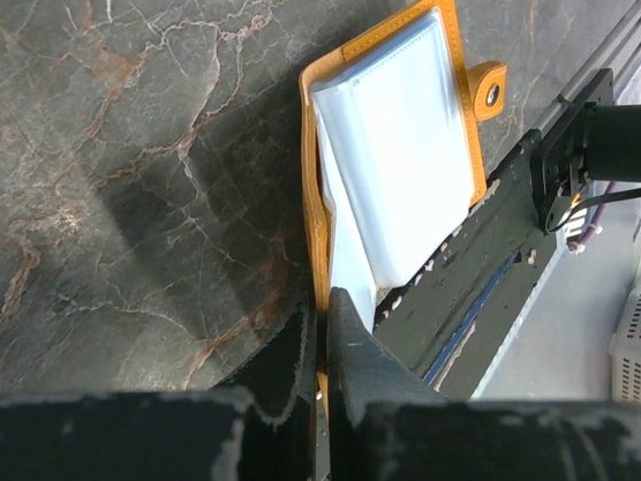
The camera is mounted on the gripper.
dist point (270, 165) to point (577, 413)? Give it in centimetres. 14.8
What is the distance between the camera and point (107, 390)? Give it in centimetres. 13.8
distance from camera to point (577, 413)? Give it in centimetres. 3.2
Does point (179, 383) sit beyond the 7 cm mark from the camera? yes
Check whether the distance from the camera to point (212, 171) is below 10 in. yes
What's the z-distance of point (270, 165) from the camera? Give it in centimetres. 17.1
